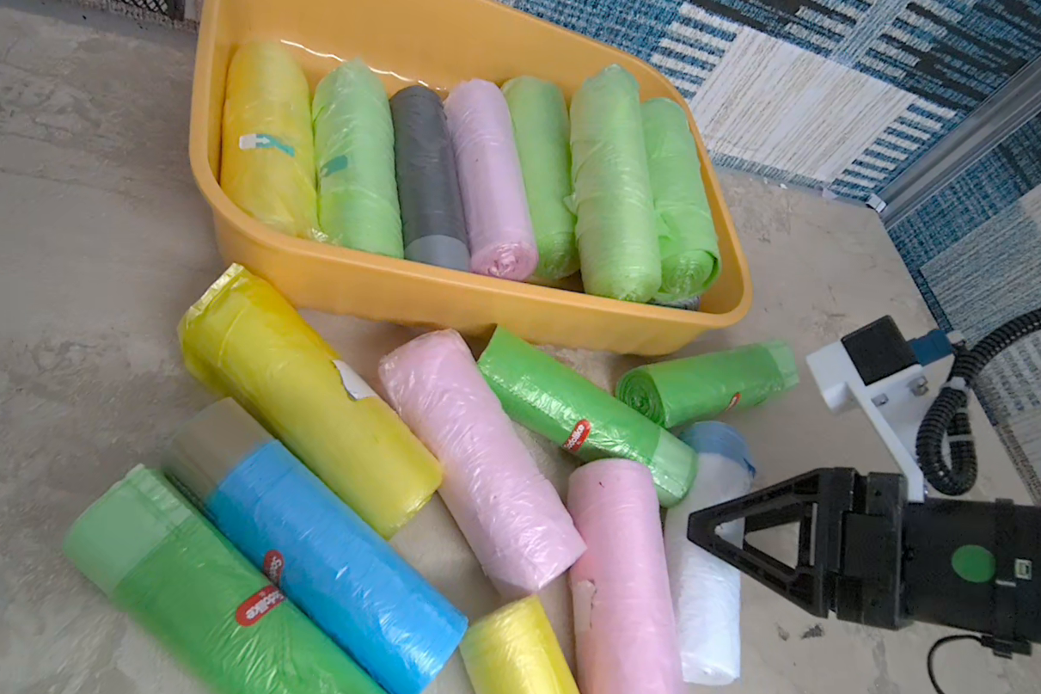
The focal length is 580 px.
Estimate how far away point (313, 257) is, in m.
0.268
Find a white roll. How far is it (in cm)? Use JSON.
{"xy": [707, 605], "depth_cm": 32.1}
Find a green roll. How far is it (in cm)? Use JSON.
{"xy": [578, 429], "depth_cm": 33.3}
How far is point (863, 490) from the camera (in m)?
0.275
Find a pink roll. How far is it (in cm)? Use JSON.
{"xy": [625, 605], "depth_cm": 29.0}
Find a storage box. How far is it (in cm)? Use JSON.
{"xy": [479, 304], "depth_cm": 31.5}
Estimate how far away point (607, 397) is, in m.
0.340
